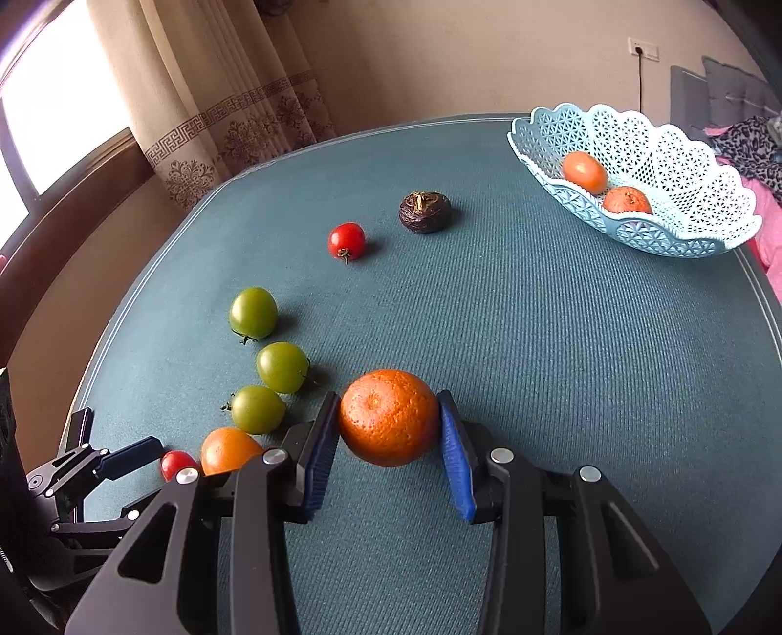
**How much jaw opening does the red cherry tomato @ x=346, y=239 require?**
2.9cm

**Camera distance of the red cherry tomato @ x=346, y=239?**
Roughly 21.1cm.

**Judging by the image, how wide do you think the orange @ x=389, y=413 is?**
About 3.7cm, judging by the image.

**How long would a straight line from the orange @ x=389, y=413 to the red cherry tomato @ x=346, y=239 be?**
Roughly 14.7cm.

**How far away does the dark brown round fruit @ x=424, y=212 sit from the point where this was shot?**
I'd estimate 20.6cm.

